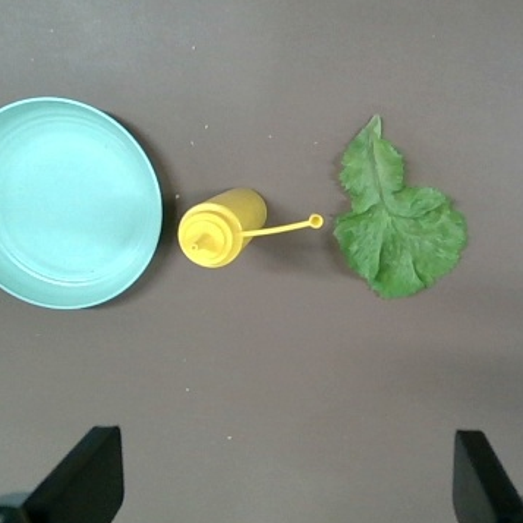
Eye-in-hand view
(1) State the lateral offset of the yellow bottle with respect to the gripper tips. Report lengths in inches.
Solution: left by 2.6
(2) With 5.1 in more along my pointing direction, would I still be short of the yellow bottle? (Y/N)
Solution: Y.
